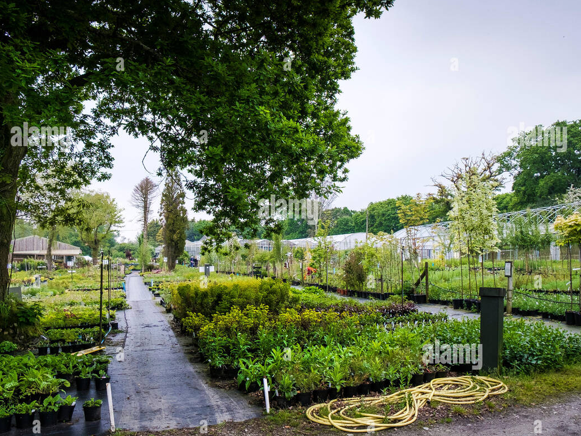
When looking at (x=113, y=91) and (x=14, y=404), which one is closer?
(x=14, y=404)

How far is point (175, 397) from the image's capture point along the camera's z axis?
4.91 meters

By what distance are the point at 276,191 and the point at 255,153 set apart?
0.69 m

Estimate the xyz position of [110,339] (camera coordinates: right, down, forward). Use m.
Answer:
(-4.15, 2.79, 8.78)

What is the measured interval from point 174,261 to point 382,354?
33.4 metres

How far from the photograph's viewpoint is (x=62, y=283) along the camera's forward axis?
21160 millimetres

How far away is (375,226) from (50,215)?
5548cm

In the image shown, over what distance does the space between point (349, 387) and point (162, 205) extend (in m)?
35.0

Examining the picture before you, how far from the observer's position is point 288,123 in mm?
5379

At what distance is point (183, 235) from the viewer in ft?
121

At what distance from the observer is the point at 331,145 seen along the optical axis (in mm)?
7689

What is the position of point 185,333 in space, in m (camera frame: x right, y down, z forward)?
(-2.53, 2.80, 9.24)

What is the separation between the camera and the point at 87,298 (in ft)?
50.0

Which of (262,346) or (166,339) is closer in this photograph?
(262,346)

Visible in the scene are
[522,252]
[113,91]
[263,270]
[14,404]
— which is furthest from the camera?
[263,270]

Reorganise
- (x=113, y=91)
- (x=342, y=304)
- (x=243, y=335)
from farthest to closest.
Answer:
(x=342, y=304), (x=113, y=91), (x=243, y=335)

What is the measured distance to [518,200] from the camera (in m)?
45.4

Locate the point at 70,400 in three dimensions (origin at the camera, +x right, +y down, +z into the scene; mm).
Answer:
(-2351, 1945, 4046)

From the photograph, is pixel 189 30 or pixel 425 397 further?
pixel 189 30

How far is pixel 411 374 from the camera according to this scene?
4956mm

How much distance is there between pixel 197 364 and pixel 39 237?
155 feet

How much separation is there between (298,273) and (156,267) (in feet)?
71.8

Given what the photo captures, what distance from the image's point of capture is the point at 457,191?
504 inches
